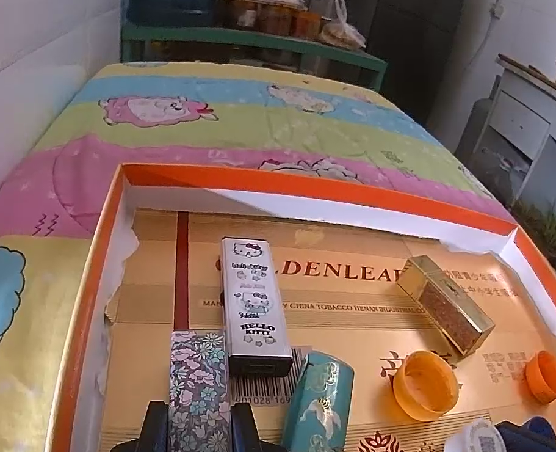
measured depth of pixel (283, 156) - 320 millimetres
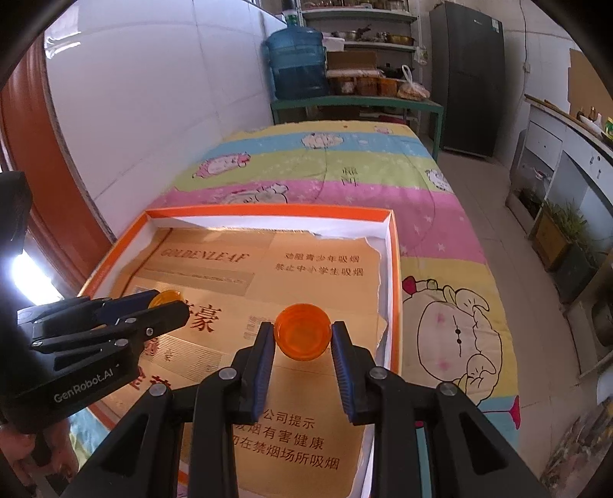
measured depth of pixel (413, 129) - 1700 millimetres
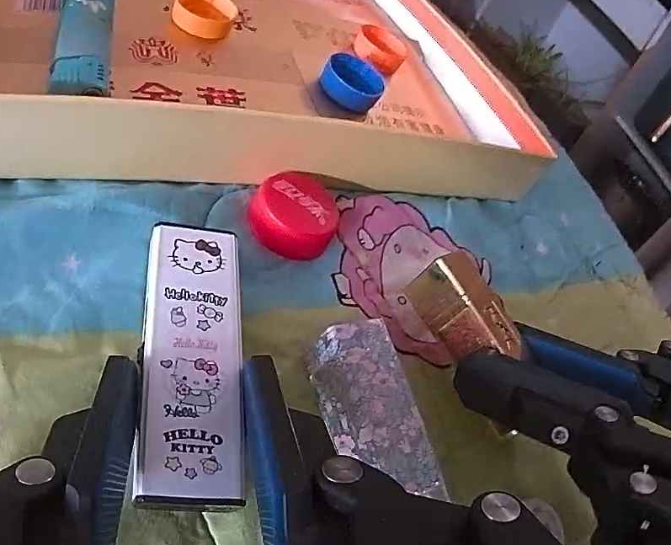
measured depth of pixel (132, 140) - 141 millimetres
